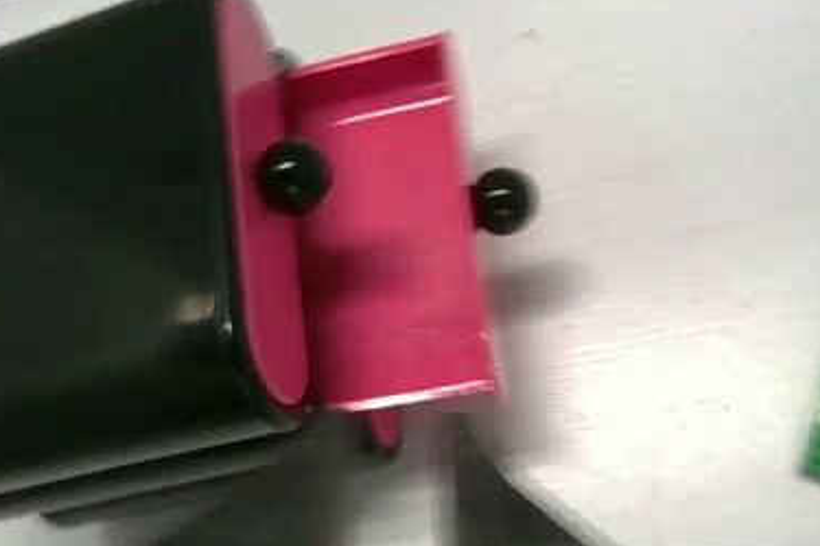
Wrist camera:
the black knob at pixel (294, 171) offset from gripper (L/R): 0.05 metres left
